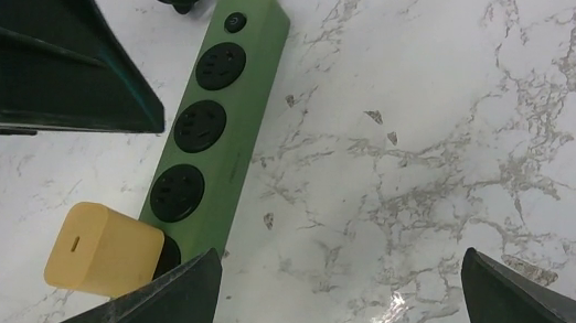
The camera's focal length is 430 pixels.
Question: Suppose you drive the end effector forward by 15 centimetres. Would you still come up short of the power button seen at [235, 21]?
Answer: yes

